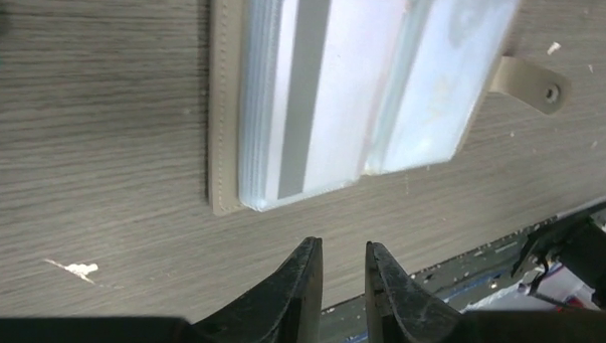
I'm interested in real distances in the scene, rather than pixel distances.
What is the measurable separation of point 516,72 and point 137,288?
0.739ft

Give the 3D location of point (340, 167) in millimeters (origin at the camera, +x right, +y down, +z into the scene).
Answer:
(18, -2, 201)

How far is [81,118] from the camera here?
0.15 m

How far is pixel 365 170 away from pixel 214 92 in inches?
3.60

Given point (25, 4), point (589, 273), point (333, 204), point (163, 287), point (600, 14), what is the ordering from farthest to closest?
point (589, 273)
point (600, 14)
point (333, 204)
point (163, 287)
point (25, 4)

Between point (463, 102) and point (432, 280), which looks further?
point (432, 280)

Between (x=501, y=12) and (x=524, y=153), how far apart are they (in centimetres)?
15.7

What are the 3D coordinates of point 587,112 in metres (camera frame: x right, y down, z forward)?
(0.234, -0.049, 0.335)

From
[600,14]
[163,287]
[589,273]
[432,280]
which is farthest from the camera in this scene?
[589,273]

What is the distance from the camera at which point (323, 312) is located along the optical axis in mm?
306

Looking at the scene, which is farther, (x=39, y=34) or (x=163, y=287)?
(x=163, y=287)

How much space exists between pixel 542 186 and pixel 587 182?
0.11m

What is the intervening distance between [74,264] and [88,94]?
2.90 inches

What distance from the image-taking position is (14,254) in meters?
0.16

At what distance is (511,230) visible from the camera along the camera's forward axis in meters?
0.41

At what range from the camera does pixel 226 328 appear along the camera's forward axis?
7.4 cm

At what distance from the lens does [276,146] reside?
0.17 m

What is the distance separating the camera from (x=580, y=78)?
296 millimetres

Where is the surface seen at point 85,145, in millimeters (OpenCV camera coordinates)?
(-71, -8, 152)

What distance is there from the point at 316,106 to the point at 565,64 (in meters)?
0.20

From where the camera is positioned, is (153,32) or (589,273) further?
(589,273)

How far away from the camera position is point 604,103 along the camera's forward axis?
341 millimetres

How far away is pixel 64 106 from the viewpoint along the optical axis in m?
0.14
